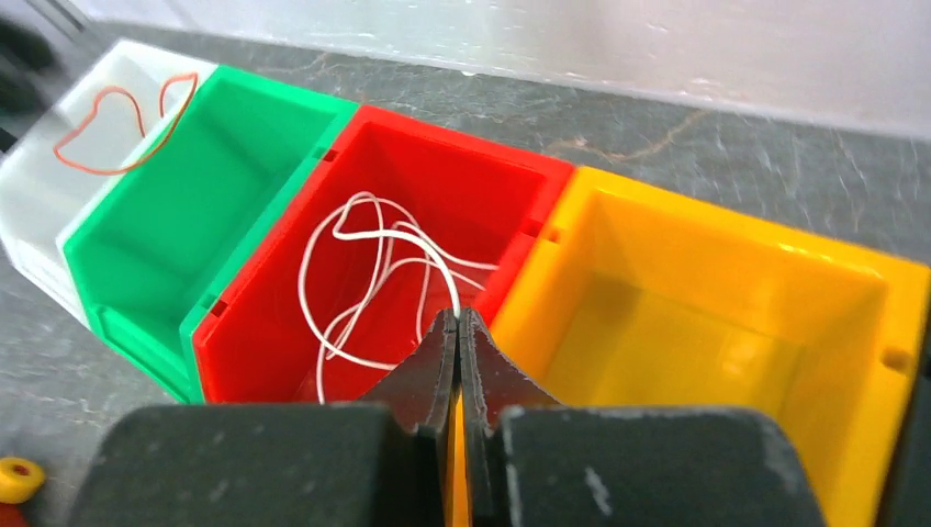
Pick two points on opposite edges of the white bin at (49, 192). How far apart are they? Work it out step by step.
Actual size ≈ 18.5 cm
Edge pixels: (27, 276), (143, 45)
Size in pixels = sqrt((143 - 27)^2 + (276 - 45)^2) = 258 px
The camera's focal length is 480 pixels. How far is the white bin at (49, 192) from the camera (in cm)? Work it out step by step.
Distance = focal length * actual size / size in pixels = 480 * 18.5 / 258 = 34.4 cm
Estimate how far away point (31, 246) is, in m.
0.329
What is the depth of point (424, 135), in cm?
22.6
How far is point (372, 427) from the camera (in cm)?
3.3
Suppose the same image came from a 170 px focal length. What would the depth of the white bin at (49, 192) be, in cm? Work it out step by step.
Distance = focal length * actual size / size in pixels = 170 * 18.5 / 258 = 12.2 cm
